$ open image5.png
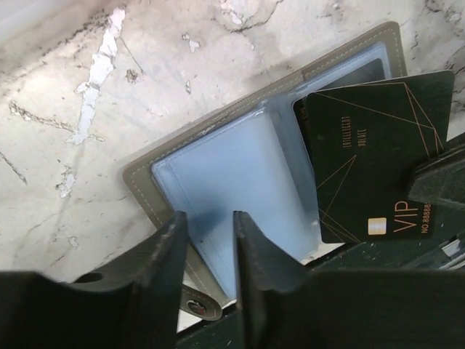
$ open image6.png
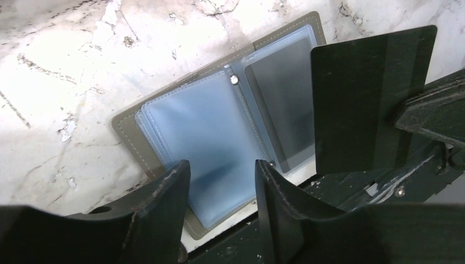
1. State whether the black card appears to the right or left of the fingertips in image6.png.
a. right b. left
a. right
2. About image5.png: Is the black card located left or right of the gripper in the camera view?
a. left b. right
b. right
